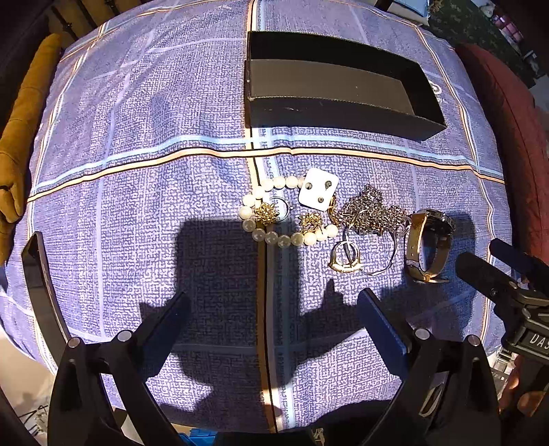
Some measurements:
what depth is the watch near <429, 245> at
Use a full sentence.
Along the camera's viewing axis, the watch near <429, 245> is 16.9 cm out.
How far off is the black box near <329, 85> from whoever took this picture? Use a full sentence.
Seen from the camera, the black box near <329, 85> lies at a depth of 17.8 cm.
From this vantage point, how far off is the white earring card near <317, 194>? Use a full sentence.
The white earring card near <317, 194> is at a depth of 16.7 cm.
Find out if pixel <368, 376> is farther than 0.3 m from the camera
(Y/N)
N.
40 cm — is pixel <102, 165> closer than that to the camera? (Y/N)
Y.
